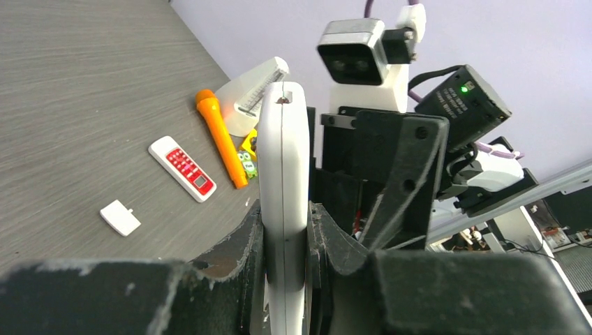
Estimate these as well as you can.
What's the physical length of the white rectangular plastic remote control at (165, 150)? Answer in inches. 5.3 inches
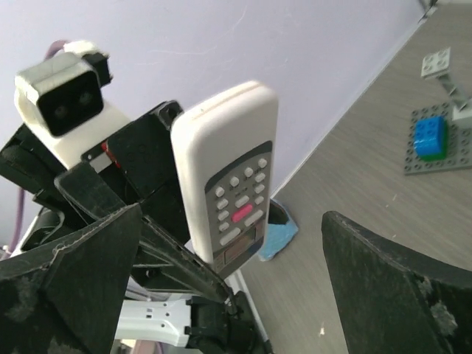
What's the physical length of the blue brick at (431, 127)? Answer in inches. 2.2 inches
